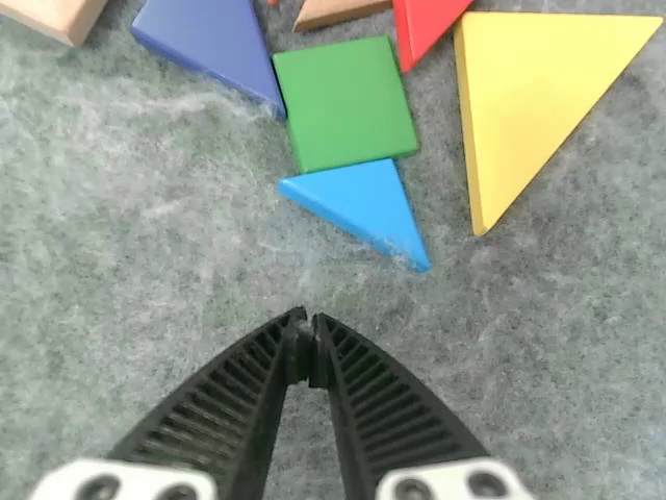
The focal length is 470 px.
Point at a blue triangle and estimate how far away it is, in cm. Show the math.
Pixel: (362, 206)
Edge pixels: (349, 232), (390, 159)
Apparent size = √((390 − 349)² + (232 − 159)²) = 84 px
Physical size ≈ 2.3 cm
Depth = focal length × physical size ÷ apparent size = 470 × 2.3 ÷ 84 = 12.9 cm
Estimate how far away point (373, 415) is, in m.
0.090
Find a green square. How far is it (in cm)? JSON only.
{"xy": [347, 100], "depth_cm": 13.2}
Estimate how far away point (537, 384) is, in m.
0.141
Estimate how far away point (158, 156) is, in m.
0.131
